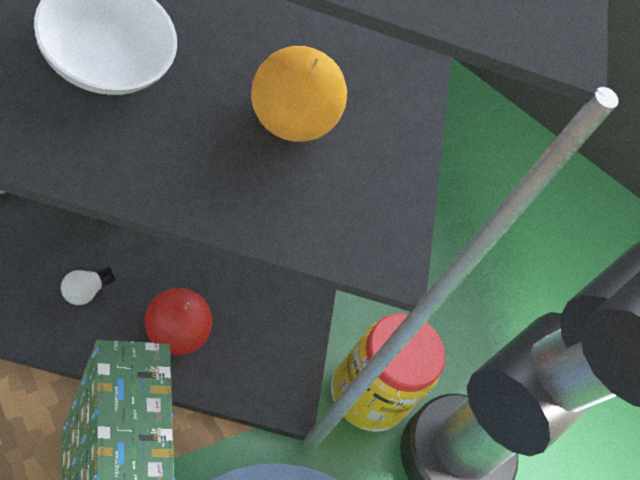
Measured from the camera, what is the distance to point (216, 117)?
40.17 inches

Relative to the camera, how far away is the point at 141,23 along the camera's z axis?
1.030 metres

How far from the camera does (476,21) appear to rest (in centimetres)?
75.2

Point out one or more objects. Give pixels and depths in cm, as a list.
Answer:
- bulb [85,284]: 119.4 cm
- jar [396,380]: 117.0 cm

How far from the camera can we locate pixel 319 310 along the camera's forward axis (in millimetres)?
1305

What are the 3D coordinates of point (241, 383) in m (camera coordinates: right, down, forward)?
(-0.079, 0.145, 1.232)

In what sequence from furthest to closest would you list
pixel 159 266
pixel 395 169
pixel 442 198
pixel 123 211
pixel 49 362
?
pixel 442 198
pixel 159 266
pixel 49 362
pixel 395 169
pixel 123 211

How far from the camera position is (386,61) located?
1114 mm

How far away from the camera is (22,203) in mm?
1255

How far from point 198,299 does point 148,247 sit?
0.109 m

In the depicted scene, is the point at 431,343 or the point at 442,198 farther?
the point at 442,198

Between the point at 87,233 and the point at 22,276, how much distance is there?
8.5 cm

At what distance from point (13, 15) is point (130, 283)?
1.111ft

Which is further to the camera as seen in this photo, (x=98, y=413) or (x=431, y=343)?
(x=431, y=343)

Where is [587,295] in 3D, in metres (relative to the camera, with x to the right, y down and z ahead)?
(0.215, 0.045, 0.982)

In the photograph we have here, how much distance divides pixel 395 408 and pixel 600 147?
51.4 cm

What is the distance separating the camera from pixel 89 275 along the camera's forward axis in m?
1.204

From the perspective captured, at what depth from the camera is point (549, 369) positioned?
105.0cm
